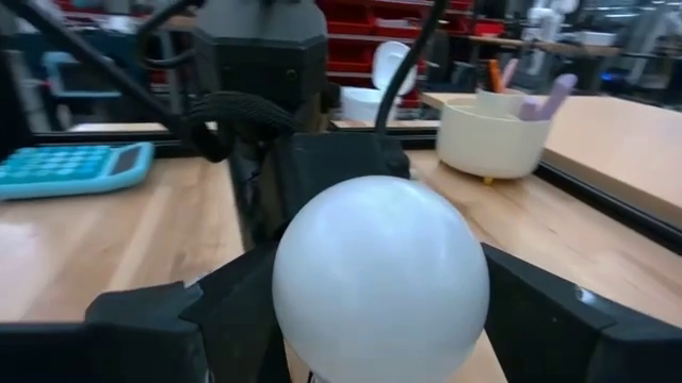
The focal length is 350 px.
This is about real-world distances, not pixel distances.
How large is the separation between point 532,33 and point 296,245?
10.119ft

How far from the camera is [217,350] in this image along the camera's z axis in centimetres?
6.2

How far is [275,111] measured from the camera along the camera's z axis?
14.1 cm

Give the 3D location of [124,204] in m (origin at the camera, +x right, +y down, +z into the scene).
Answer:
(-0.227, 0.017, 0.352)

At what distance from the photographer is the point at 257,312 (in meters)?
0.081

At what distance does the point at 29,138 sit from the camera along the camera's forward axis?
42.7 centimetres

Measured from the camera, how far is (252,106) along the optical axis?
0.453ft

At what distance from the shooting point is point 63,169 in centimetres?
35.7

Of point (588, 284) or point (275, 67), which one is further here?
point (588, 284)

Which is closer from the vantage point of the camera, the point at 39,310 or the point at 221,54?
the point at 221,54

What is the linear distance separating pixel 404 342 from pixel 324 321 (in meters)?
0.019

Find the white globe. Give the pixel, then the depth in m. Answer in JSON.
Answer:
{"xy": [380, 278], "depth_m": 0.078}

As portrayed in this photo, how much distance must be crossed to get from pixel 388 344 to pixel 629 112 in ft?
3.502

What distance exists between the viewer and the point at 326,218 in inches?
3.43

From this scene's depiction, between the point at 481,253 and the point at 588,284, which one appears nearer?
the point at 481,253

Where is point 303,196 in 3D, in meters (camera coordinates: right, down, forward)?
(-0.014, 0.003, 0.122)

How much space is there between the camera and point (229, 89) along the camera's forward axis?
0.146 metres

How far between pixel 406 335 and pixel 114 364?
2.28 inches
